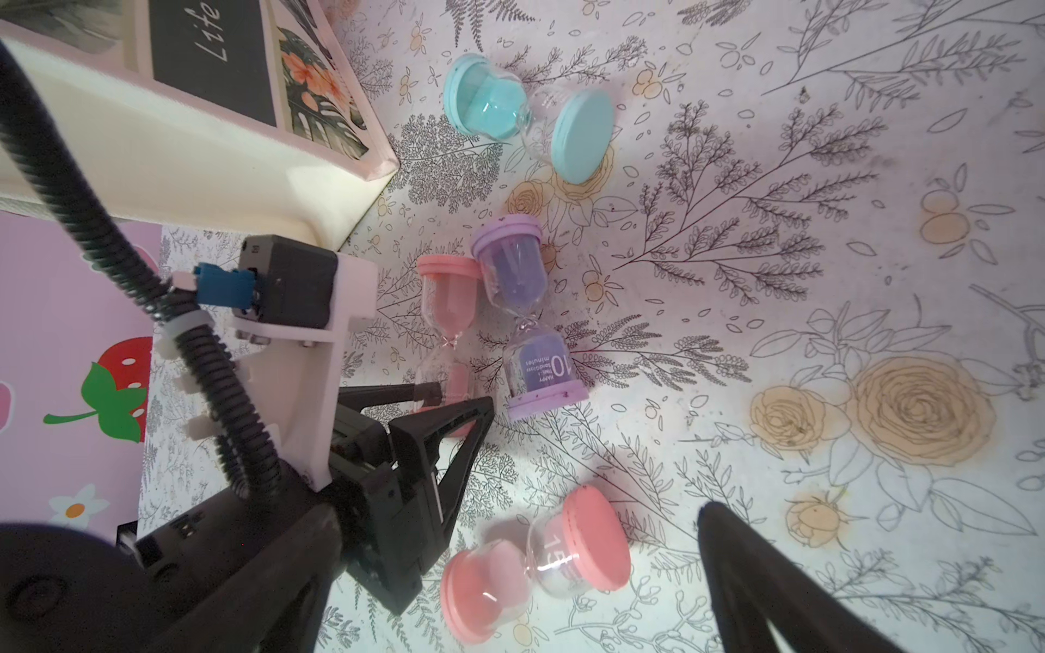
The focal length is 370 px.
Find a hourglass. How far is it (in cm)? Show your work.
Location: (546, 386)
Endpoints: (495, 221), (549, 410)
Apparent size = sqrt((549 - 495)**2 + (410 - 221)**2) = 197 px
Real size ~ 9.7 cm
Depth = focal length * real size / apparent size = 370 * 9.7 / 197 = 18.2 cm
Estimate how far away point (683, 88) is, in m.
0.194
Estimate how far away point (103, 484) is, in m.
0.584
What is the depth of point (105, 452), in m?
0.587
